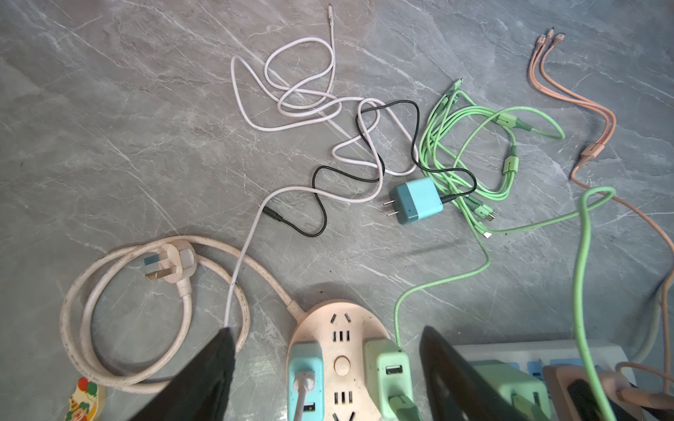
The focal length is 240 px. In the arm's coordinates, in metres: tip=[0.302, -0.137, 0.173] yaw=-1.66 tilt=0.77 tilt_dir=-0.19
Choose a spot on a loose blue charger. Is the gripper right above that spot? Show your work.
Loose blue charger: at (415, 200)
Going straight down, the gripper lands at: (312, 309)
Error right in the image ≈ 0.110 m
Error up in the image ≈ 0.101 m
Image right, in the arm's axes = (cos(yaw), sin(yaw)) = (cos(-1.66), sin(-1.66)) = (-0.089, -0.996)
Image up, in the arm's axes = (-sin(yaw), cos(yaw)) = (0.996, -0.089)
Move = error right * image right + error up * image up = 0.110 * (-0.089, -0.996) + 0.101 * (0.996, -0.089) = (0.091, -0.119) m
Goal = tip + move = (0.302, -0.137) + (0.091, -0.119) = (0.393, -0.256) m
Length of the move = sqrt(0.091^2 + (-0.119)^2) = 0.150 m
Lined up (within 0.02 m)? 0.150 >= 0.02, so no
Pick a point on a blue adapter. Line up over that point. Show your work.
Blue adapter: at (304, 367)
Going straight down, the gripper lands at: (312, 309)
Error right in the image ≈ -0.007 m
Error up in the image ≈ -0.033 m
Image right, in the arm's axes = (cos(yaw), sin(yaw)) = (cos(-1.66), sin(-1.66)) = (-0.089, -0.996)
Image up, in the arm's axes = (-sin(yaw), cos(yaw)) = (0.996, -0.089)
Move = error right * image right + error up * image up = -0.007 * (-0.089, -0.996) + (-0.033) * (0.996, -0.089) = (-0.032, 0.010) m
Goal = tip + move = (0.302, -0.137) + (-0.032, 0.010) = (0.270, -0.127) m
Length of the move = sqrt((-0.032)^2 + 0.010^2) = 0.034 m
Lined up already (within 0.02 m)? 0.034 >= 0.02, so no
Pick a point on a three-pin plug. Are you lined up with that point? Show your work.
Three-pin plug: at (171, 260)
Going straight down, the gripper lands at: (312, 309)
Error right in the image ≈ -0.132 m
Error up in the image ≈ 0.040 m
Image right, in the arm's axes = (cos(yaw), sin(yaw)) = (cos(-1.66), sin(-1.66)) = (-0.089, -0.996)
Image up, in the arm's axes = (-sin(yaw), cos(yaw)) = (0.996, -0.089)
Move = error right * image right + error up * image up = -0.132 * (-0.089, -0.996) + 0.040 * (0.996, -0.089) = (0.052, 0.128) m
Goal = tip + move = (0.302, -0.137) + (0.052, 0.128) = (0.354, -0.009) m
Length of the move = sqrt(0.052^2 + 0.128^2) = 0.138 m
Lined up (within 0.02 m)? 0.138 >= 0.02, so no
